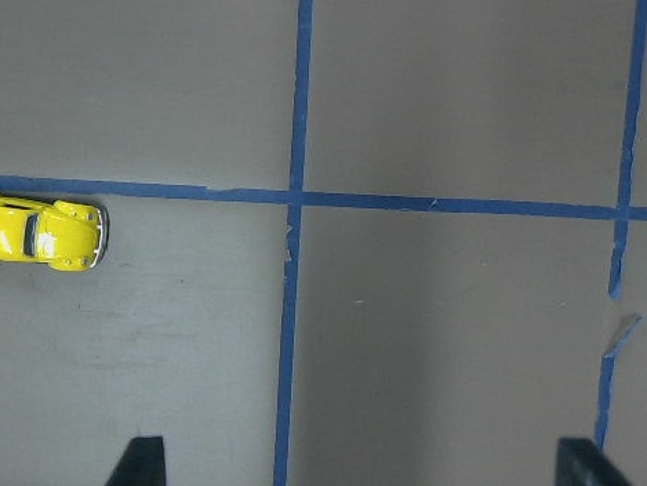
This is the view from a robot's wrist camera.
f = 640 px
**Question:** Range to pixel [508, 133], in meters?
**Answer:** Roughly 0.464 meters from the viewpoint.

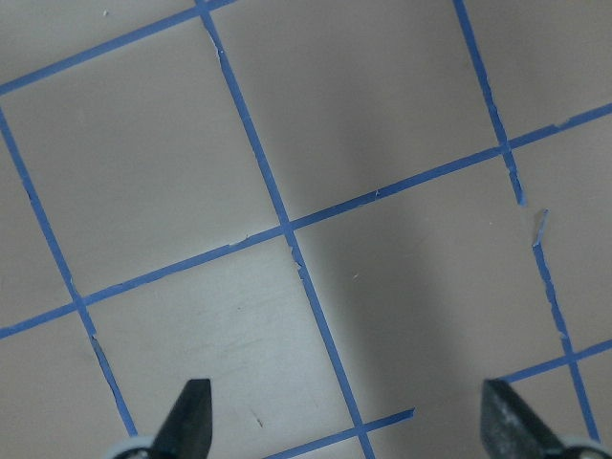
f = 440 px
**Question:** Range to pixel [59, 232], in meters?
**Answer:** Roughly 0.474 meters from the viewpoint.

